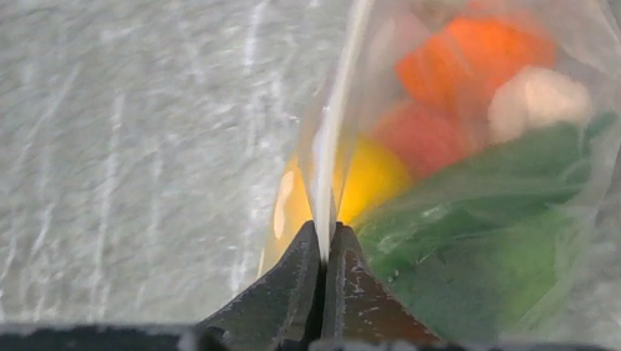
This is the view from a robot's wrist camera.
[request] What's the 3D distance the spot at (18, 221) to the spot at (33, 280)?
[reply] 44 mm
[request] What's the 3D distance the spot at (54, 207) to the spot at (601, 194)?
[reply] 368 mm
[request] What's the 3D distance the spot at (582, 261) to the spot at (130, 158)?
[reply] 306 mm
[request] Out of the spot at (582, 261) and the spot at (33, 280), which is closer in?
[reply] the spot at (582, 261)
[request] In this photo, does the spot at (130, 158) lie less than 800 mm from the point the shot was taken from?
[reply] yes
[request] Is the spot at (601, 194) further away from the camera than the spot at (20, 306)?
[reply] no
[request] At what distance from the camera does the spot at (18, 221) appear?
[reply] 408 mm
[request] Depth to the spot at (54, 207), please.
[reply] 401 mm
